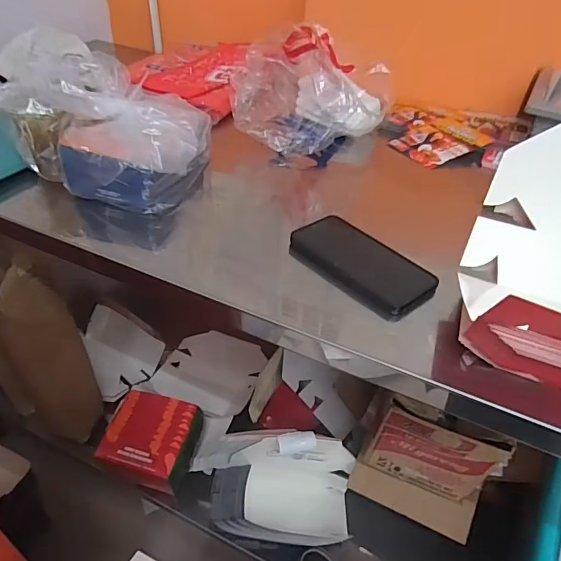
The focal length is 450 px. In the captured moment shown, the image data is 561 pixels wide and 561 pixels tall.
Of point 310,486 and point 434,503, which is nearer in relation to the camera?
point 434,503

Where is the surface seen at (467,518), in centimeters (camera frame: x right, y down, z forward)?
(35.8, 45.6, 82.1)

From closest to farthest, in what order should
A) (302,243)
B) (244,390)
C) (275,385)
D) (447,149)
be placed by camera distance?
(302,243), (447,149), (275,385), (244,390)

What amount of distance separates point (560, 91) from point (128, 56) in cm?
103.8

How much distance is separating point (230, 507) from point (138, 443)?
0.796 feet

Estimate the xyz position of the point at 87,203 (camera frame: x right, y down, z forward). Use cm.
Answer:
(-24.0, -9.4, 56.6)

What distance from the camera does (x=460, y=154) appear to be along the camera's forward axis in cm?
74.7

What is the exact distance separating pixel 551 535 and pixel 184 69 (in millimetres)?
1054

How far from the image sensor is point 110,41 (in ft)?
4.071

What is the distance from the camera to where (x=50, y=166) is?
56.7 cm

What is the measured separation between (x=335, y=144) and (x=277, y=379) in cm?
55.6

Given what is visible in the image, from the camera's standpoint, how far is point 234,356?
4.264 feet

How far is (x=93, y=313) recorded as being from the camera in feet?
4.108

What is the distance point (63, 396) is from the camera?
1.008 meters

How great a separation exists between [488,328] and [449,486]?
0.587m

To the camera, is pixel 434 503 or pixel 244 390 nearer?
pixel 434 503

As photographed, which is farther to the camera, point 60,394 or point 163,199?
point 60,394

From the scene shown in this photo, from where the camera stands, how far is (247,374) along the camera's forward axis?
1232 millimetres

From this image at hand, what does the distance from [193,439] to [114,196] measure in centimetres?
66.0

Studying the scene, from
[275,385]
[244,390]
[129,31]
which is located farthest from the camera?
[129,31]

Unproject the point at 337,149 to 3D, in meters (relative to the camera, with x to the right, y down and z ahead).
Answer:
(0.096, -0.219, 0.782)

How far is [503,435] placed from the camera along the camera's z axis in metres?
0.647

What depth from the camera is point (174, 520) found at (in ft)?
3.436
